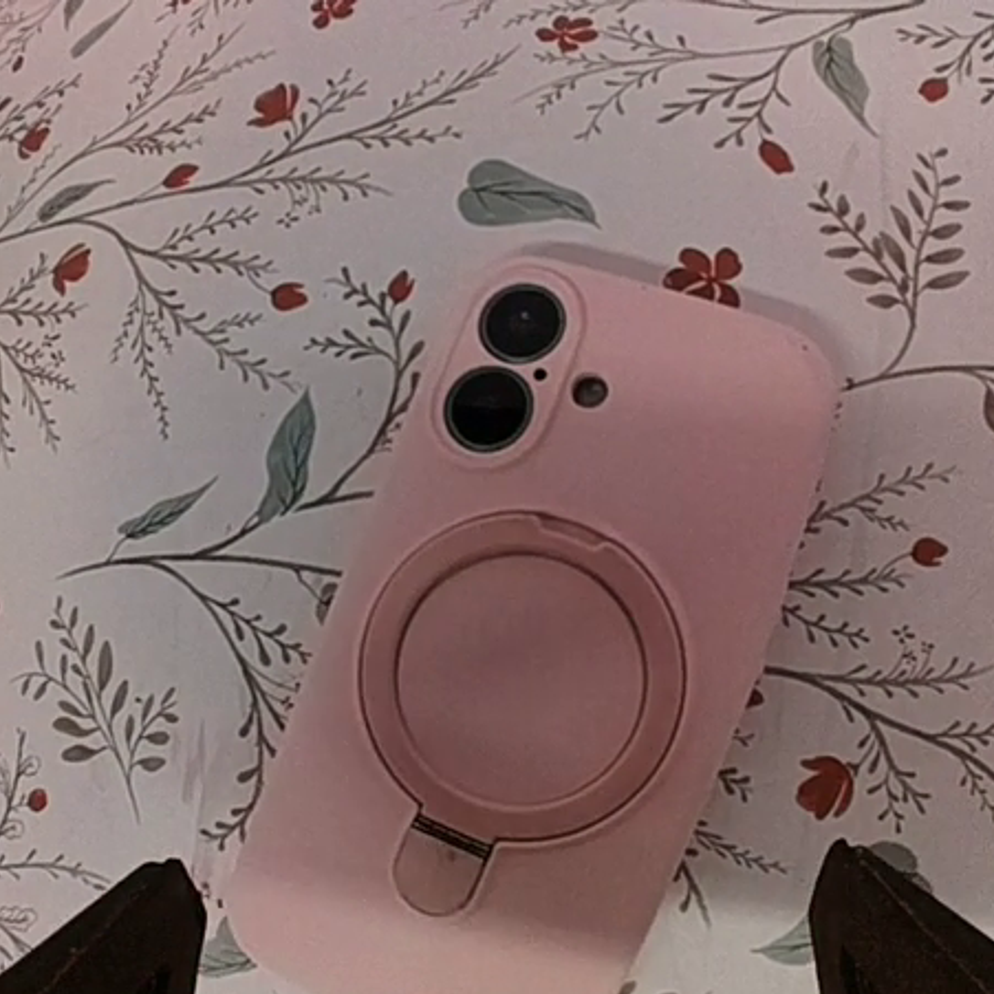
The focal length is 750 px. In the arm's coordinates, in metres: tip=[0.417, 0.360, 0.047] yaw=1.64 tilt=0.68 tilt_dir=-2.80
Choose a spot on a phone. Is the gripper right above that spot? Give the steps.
Phone: at (530, 677)
Going straight down, the gripper lands at: (535, 865)
Gap right in the image: about 0.000 m
Gap up in the image: about 0.033 m
Image right, in the arm's axes = (cos(yaw), sin(yaw)) = (cos(1.64), sin(1.64)) = (-0.069, 0.998)
Image up, in the arm's axes = (-sin(yaw), cos(yaw)) = (-0.998, -0.069)
Move = gap right * image right + gap up * image up = 0.000 * (-0.069, 0.998) + 0.033 * (-0.998, -0.069) = (-0.033, -0.002) m
Target = tip + move = (0.417, 0.360) + (-0.033, -0.002) = (0.384, 0.358) m
Length of the move = sqrt((-0.033)^2 + (-0.002)^2) = 0.033 m
Lined up (within 0.02 m)? 0.033 >= 0.02, so no
